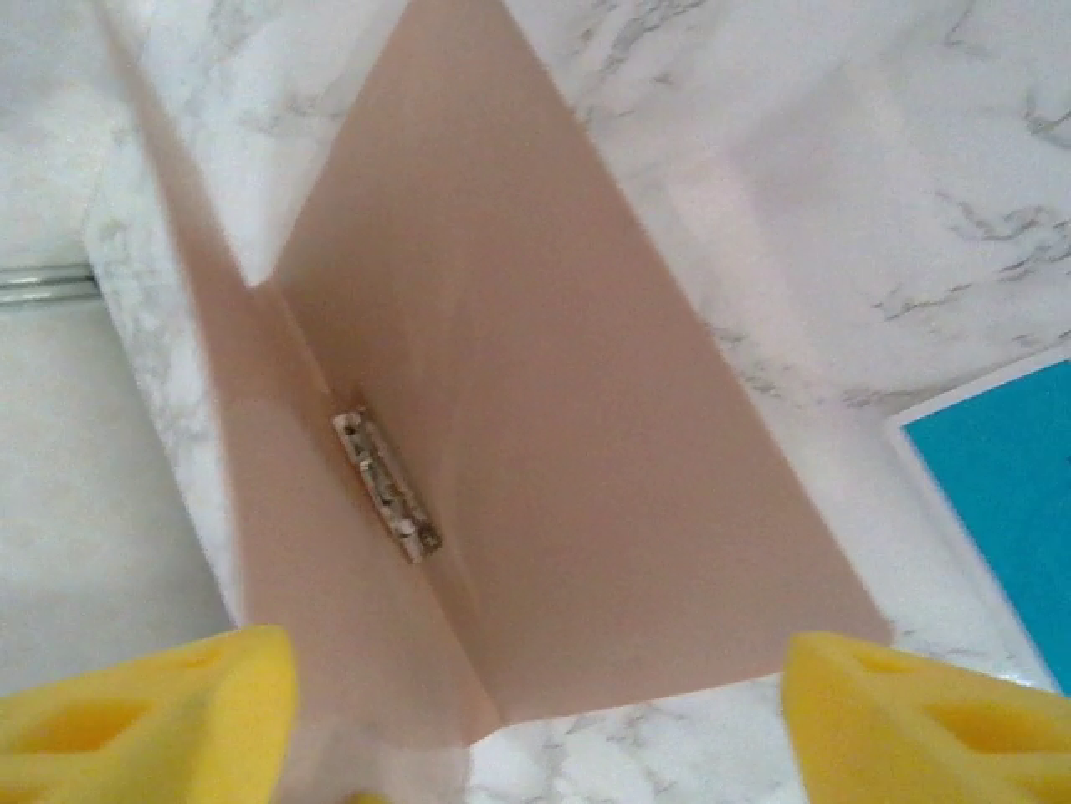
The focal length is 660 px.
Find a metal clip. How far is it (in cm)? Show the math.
Pixel: (385, 483)
Edges: (343, 411), (427, 555)
Span in pixels = √((427 - 343)² + (555 - 411)²) = 167 px
True span ≈ 9.5 cm
Distance = focal length × true span / span in pixels = 660 × 9.5 / 167 = 37.5 cm
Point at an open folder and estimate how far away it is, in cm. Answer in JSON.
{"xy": [553, 419], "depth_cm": 28.4}
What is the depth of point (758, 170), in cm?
20.1
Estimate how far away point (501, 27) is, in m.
0.25
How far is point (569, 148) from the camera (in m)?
0.24
